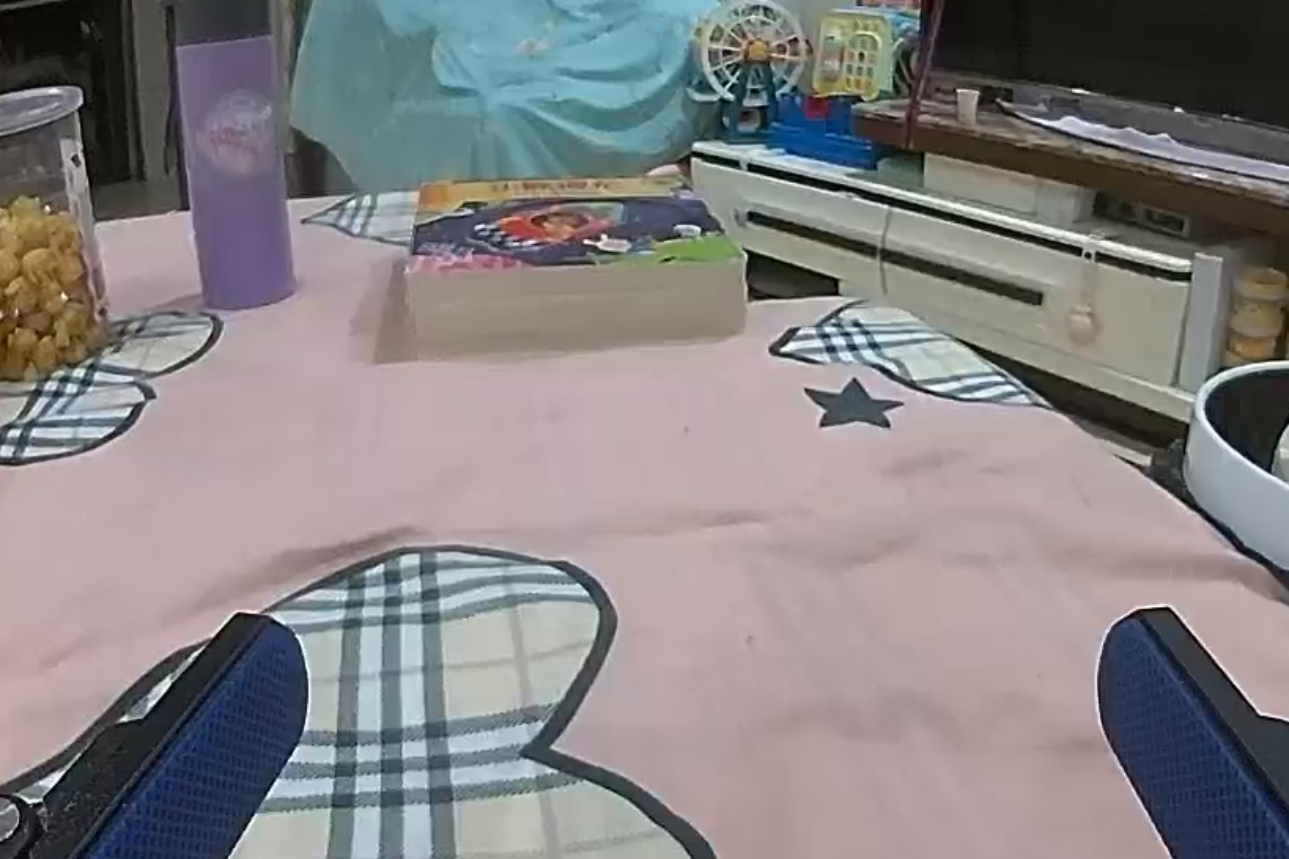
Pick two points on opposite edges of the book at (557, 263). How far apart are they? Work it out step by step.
True size ≈ 17.4 cm
Edges: (407, 271), (742, 254)
Size in the image = √((742 − 407)² + (271 − 254)²) = 335 px
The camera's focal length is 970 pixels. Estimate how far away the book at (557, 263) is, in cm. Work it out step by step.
Distance from the camera = focal length × true size ÷ size in the image = 970 × 17.4 ÷ 335 = 50.4 cm
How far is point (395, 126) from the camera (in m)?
2.131
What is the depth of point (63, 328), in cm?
45.8
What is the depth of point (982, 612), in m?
0.291
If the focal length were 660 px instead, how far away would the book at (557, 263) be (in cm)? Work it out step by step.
Distance from the camera = focal length × true size ÷ size in the image = 660 × 17.4 ÷ 335 = 34.3 cm
